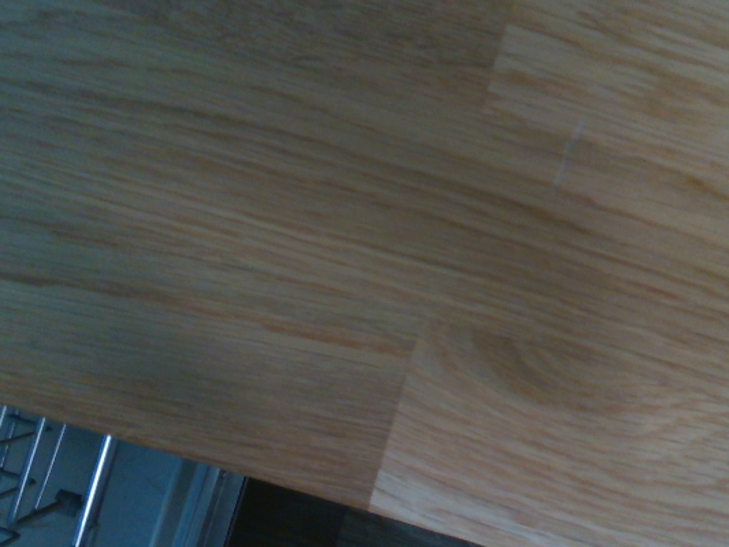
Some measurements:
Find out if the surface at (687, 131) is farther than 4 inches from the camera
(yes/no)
yes

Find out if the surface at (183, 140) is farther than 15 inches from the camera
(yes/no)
no

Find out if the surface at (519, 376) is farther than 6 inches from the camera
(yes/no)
yes

